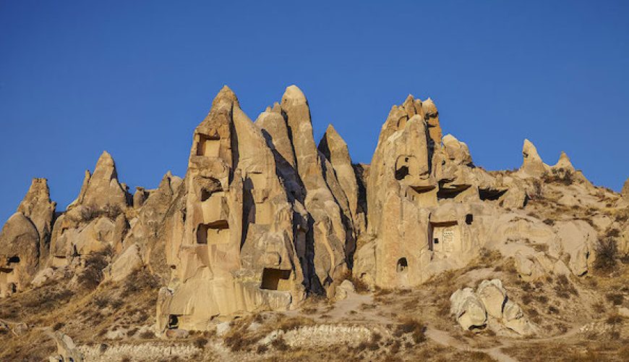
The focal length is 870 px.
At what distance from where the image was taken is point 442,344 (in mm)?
35469

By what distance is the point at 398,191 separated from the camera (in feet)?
157

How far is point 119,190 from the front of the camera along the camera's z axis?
6569 centimetres

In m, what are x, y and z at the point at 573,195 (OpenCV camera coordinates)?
(16.30, 0.93, 54.53)

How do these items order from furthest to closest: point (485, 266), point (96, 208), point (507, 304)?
point (96, 208), point (485, 266), point (507, 304)

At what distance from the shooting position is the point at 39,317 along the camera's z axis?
169 feet

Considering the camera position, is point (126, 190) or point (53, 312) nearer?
point (53, 312)

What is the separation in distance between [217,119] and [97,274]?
14.8 metres

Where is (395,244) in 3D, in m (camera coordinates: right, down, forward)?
(4.33, 3.40, 46.56)

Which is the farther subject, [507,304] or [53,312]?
[53,312]

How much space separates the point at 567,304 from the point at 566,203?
15.2 meters

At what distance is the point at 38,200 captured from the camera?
66.2 metres

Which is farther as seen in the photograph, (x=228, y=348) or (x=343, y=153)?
(x=343, y=153)

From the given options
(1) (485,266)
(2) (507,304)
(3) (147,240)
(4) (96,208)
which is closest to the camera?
(2) (507,304)

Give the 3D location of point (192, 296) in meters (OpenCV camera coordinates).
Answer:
(-6.14, 5.81, 43.69)

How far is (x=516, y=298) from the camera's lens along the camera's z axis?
39.7 meters

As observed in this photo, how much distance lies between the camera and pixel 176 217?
46500 mm

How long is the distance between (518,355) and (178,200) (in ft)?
73.6

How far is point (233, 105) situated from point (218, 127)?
2.68 meters

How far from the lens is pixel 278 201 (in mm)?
45719

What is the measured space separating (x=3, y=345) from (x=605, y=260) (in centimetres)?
3255

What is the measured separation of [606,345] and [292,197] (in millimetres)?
20476

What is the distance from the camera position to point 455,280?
4356cm
